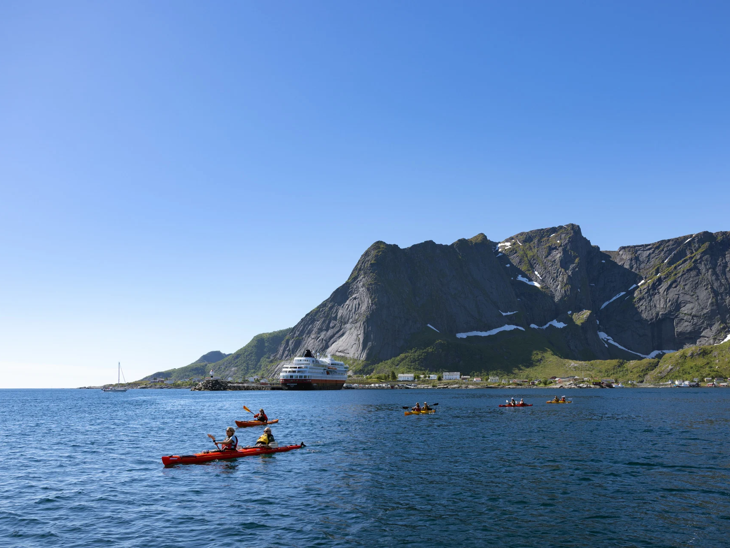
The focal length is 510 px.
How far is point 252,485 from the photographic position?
121 ft

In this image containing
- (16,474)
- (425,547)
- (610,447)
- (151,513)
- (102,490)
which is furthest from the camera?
(610,447)

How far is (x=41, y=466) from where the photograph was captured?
4617 cm

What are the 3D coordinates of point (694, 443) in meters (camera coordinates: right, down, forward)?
(35.89, 18.54, 54.95)

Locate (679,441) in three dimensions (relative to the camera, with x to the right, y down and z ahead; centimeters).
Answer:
(3551, 1897, 5699)

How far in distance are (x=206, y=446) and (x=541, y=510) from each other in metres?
38.7

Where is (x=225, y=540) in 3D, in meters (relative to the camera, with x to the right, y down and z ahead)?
(-6.71, 12.89, 24.71)

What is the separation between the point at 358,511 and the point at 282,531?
17.4 ft

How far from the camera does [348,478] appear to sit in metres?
38.6

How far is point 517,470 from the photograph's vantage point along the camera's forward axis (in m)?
40.8

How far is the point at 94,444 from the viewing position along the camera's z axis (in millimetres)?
59967

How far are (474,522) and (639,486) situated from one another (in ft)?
50.9

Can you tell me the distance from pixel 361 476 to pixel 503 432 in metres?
32.9

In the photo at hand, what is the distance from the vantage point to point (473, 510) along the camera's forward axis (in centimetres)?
2930

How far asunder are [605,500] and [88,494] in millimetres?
33836

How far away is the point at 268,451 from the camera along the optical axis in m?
49.3

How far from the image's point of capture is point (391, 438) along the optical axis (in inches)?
2414

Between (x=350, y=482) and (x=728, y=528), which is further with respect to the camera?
(x=350, y=482)

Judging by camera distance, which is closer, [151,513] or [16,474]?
[151,513]

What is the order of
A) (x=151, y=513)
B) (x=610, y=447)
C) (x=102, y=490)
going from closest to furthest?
(x=151, y=513), (x=102, y=490), (x=610, y=447)

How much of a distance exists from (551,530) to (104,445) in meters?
51.6

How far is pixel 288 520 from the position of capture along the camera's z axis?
28.1 metres

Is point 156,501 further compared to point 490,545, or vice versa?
point 156,501
